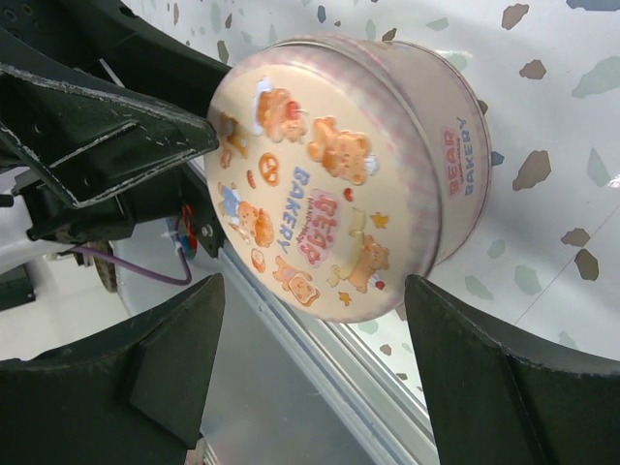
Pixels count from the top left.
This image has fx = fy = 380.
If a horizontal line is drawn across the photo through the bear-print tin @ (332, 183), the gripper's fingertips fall below it.
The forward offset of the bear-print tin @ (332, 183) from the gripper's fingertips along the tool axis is 3.5cm.
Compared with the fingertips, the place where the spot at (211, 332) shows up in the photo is lower.
